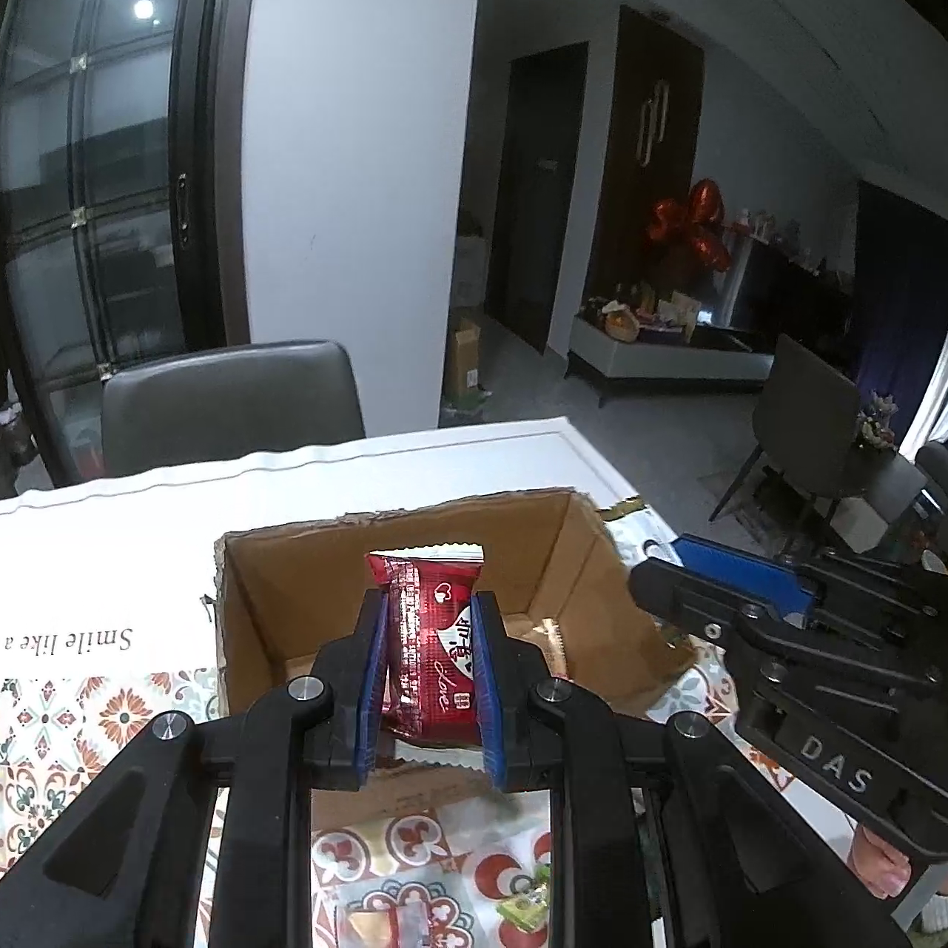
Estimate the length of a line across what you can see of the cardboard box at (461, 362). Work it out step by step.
Real span ≈ 27.6 cm
Edges: (461, 397), (462, 317)
Span in pixels = √((462 − 461)² + (397 − 317)²) = 80 px
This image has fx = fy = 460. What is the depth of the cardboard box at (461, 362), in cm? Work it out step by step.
Depth = focal length × real span / span in pixels = 460 × 27.6 / 80 = 158.7 cm
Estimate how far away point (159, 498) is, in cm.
47.7
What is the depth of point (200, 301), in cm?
111.8
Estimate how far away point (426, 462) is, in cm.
56.9
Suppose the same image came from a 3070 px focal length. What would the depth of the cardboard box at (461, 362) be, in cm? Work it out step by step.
Depth = focal length × real span / span in pixels = 3070 × 27.6 / 80 = 1059.2 cm
